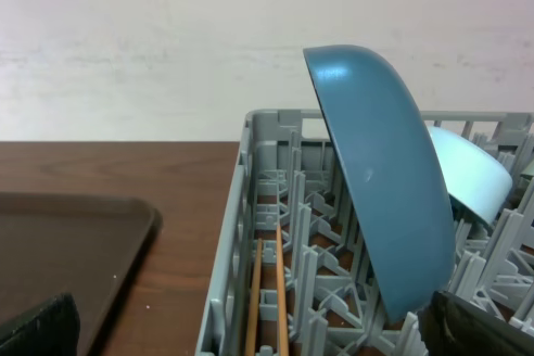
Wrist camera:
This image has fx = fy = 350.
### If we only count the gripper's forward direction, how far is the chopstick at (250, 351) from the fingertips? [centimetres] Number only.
10.8

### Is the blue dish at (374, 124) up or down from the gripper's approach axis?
up

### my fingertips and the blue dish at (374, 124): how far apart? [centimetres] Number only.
12.4

